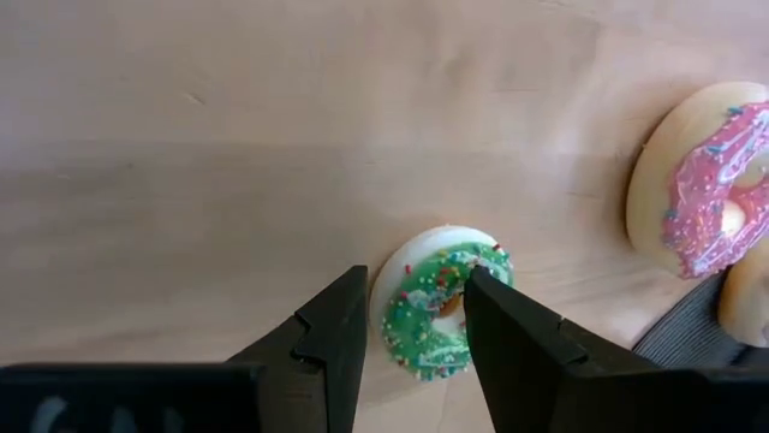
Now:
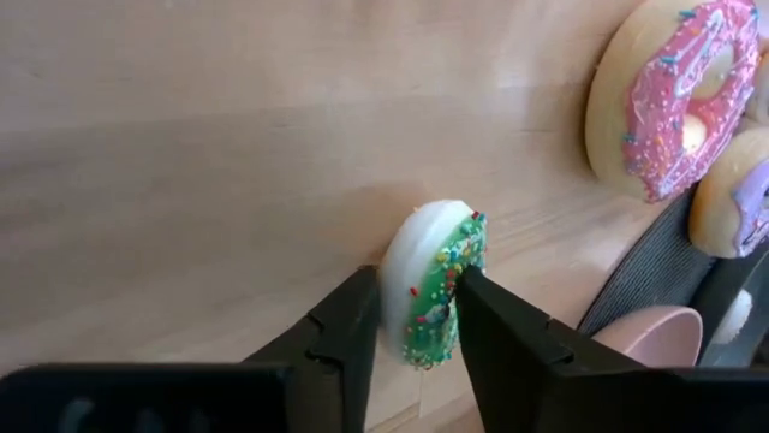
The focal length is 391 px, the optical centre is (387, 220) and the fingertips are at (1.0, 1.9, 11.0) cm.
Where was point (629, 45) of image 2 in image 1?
[677, 130]
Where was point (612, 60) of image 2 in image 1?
[659, 142]
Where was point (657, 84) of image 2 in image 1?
[702, 170]
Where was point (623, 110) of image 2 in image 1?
[666, 188]
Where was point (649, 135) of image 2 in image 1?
[690, 214]
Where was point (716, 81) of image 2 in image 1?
[758, 172]
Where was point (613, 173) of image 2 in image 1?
[650, 245]
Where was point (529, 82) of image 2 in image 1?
[582, 151]
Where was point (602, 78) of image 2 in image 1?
[648, 157]
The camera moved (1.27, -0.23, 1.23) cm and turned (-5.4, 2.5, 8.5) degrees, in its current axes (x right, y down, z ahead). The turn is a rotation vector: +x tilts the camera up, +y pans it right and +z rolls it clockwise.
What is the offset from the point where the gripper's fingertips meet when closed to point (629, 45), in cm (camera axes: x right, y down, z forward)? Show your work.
Match in image 1: (677, 130)
Lens distortion: small, but there's too little parallax to triangulate reliably
Estimated depth ≈ 13.4 cm
Right of the camera = (x - centre x) * depth / focal length = (629 - 387) * 13.4 / 391 = 8.3 cm
Down from the camera = (y - centre y) * depth / focal length = (45 - 220) * 13.4 / 391 = -6.0 cm
Offset = (right, down, depth) - fingertips = (8.3, -6.0, 13.4) - (1.0, 1.9, 11.0) = (7.3, -7.9, 2.4) cm
Would the fingertips close on that exact spot? no
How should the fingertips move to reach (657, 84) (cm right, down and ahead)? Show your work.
Match in image 1: (702, 170)
Lens distortion: small
With the camera's turn undone = (702, 170) rotated by (5.4, -2.5, -8.5) degrees = (668, 90)
Parallax in x = 668 - 657 = 11 px
Pixels from centre = 668 - 387 = 281 px
Depth = (focal length * move right - pixels from centre * move ahead) / parallax = (391 * 1.27 - 281 * 1.23) / 11 = (496.57 - 345.63) / 11 = 150.94 / 11 = 13.7 cm
Right of the camera = (x - centre x) * depth / focal length = (657 - 387) * 13.7 / 391 = 9.5 cm
Down from the camera = (y - centre y) * depth / focal length = (84 - 220) * 13.7 / 391 = -4.8 cm
Offset = (right, down, depth) - fingertips = (9.5, -4.8, 13.7) - (1.0, 1.9, 11.0) = (8.5, -6.7, 2.7) cm
Would the fingertips close on that exact spot? no
